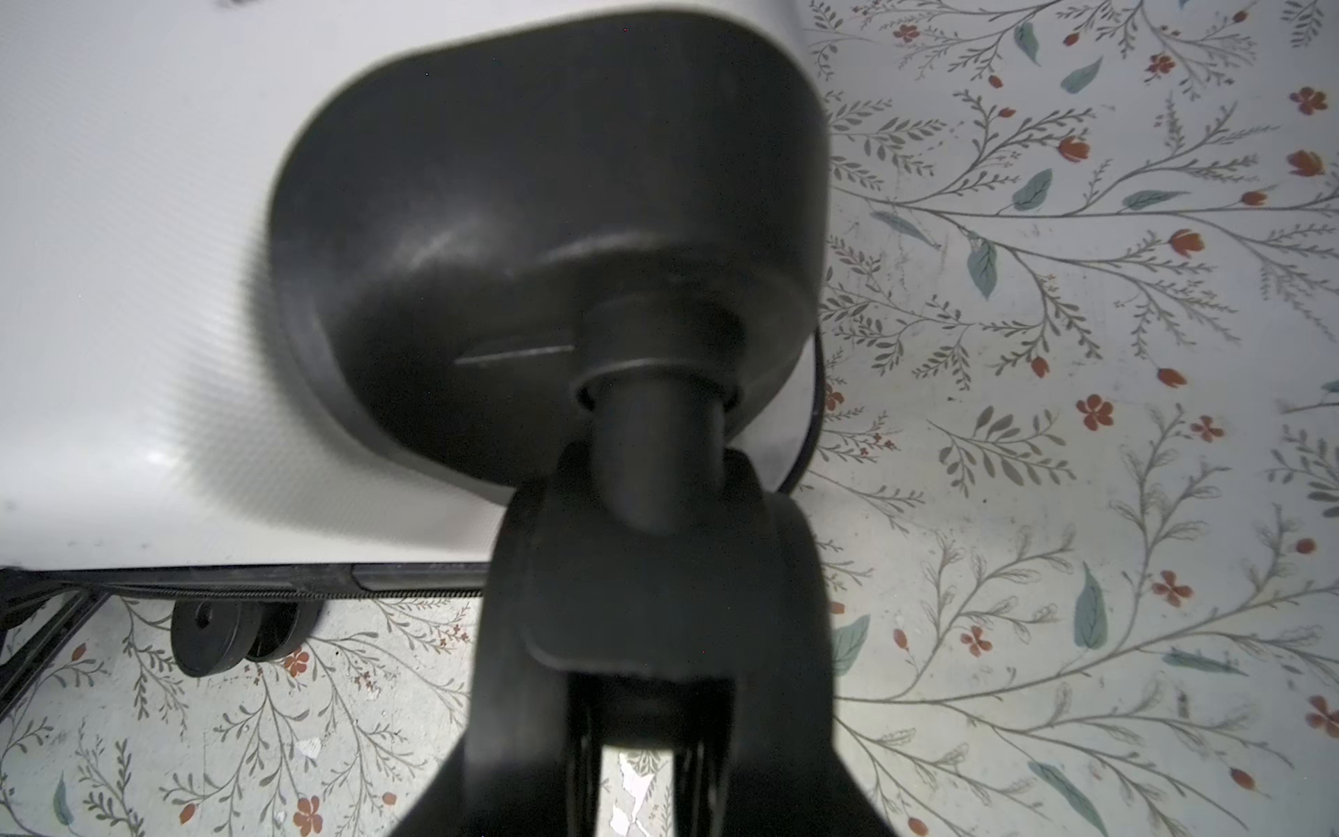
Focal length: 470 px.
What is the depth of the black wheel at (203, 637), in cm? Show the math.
Physical size ≈ 4.5 cm
Edge pixels: (171, 635), (254, 641)
Size in the image = √((254 − 171)² + (641 − 635)²) = 83 px
Distance = focal length × physical size / size in the image = 470 × 4.5 / 83 = 25.5 cm
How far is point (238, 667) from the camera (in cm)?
28.3
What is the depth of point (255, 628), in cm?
25.4
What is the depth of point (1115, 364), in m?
0.241
